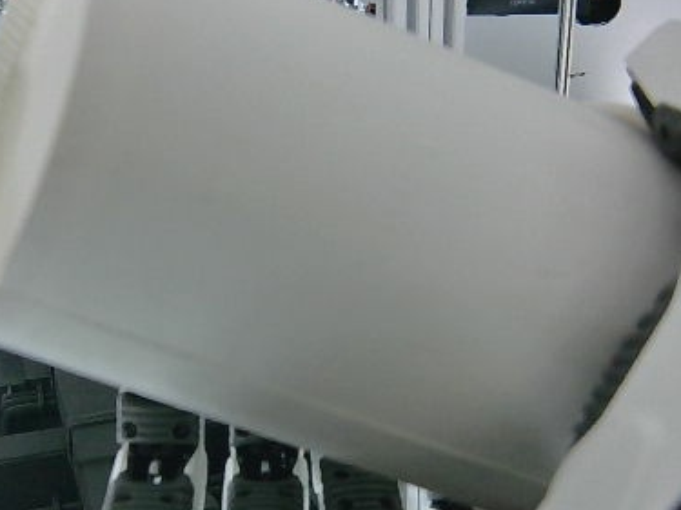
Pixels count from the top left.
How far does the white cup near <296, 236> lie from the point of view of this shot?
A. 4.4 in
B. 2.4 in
A.
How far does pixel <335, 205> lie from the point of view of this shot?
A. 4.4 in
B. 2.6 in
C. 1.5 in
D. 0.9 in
A.
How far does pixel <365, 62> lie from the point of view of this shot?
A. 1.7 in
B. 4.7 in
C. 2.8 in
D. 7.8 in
B.
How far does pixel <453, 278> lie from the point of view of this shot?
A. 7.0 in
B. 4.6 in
B.
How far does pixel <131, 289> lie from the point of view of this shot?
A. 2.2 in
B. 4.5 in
B.
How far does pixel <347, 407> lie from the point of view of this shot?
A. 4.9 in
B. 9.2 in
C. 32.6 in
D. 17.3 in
A.
